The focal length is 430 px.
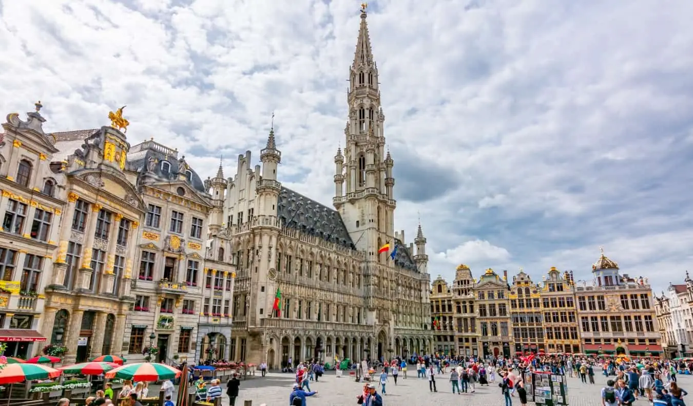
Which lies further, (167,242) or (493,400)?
(167,242)

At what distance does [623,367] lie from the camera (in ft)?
115

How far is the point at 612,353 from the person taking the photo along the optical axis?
231ft

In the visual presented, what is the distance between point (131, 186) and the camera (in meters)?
30.8

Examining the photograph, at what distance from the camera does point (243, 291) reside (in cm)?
4741

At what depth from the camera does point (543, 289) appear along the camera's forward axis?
77.9 meters

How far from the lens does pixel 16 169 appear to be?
2289cm

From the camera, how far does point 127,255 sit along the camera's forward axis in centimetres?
3091

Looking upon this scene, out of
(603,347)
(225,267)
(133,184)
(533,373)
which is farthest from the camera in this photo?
(603,347)

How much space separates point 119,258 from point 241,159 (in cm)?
2763

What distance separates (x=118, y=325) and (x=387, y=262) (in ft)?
149

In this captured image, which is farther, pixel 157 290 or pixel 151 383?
pixel 157 290

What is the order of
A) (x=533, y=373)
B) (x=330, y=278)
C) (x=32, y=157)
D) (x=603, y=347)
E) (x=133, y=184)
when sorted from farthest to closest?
(x=603, y=347) > (x=330, y=278) > (x=133, y=184) > (x=32, y=157) > (x=533, y=373)

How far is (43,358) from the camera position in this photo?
64.1ft

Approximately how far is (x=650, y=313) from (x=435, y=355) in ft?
117

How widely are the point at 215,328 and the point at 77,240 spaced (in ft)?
49.3

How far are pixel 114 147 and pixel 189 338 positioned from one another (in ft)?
53.4

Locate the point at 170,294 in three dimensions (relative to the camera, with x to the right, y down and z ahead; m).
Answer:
(-13.86, 7.18, 33.69)

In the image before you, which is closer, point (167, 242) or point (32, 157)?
point (32, 157)

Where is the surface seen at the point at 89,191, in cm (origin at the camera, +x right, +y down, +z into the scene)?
(-1661, -75, 2758)

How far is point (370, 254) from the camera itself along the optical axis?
65.2 m

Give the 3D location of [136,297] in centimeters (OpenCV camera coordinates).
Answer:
(-1571, 706, 3203)

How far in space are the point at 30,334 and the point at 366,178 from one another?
53467mm
